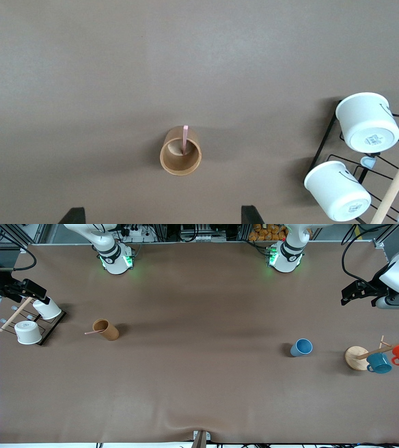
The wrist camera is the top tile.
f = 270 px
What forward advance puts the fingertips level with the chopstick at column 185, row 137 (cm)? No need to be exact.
36
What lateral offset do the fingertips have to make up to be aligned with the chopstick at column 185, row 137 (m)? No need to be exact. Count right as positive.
0.02
